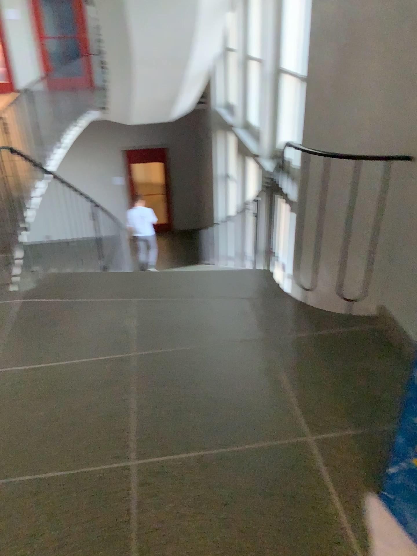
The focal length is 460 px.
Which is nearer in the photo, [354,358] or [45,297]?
[354,358]

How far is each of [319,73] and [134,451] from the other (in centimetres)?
257

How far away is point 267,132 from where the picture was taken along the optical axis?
499cm

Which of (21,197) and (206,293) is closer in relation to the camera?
(206,293)

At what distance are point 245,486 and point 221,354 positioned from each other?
2.57ft

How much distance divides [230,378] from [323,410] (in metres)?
0.46

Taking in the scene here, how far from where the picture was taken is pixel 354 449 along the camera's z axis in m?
1.85

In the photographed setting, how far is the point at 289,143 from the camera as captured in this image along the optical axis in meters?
4.48

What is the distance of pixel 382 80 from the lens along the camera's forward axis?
247 centimetres

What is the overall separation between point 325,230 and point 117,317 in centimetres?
159

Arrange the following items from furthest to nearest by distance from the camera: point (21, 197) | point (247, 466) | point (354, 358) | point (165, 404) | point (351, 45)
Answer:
point (21, 197) > point (351, 45) > point (354, 358) > point (165, 404) > point (247, 466)

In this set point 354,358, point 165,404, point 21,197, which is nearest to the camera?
point 165,404

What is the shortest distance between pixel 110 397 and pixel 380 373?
1.29 m

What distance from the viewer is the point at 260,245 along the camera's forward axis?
4723 millimetres

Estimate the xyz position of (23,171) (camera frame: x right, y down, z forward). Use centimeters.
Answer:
(-176, -96, 441)

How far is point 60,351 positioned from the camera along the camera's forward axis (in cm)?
245

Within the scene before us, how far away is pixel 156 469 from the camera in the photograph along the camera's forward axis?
5.91 feet

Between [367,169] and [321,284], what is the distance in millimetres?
804

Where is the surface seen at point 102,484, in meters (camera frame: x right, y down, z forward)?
(-0.40, 0.80, 1.75)

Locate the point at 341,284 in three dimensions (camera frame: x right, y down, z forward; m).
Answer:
(0.83, 0.08, 2.88)

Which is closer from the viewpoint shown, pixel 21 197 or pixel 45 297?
pixel 45 297

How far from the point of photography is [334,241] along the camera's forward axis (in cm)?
323

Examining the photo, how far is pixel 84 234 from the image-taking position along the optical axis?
12.3 ft
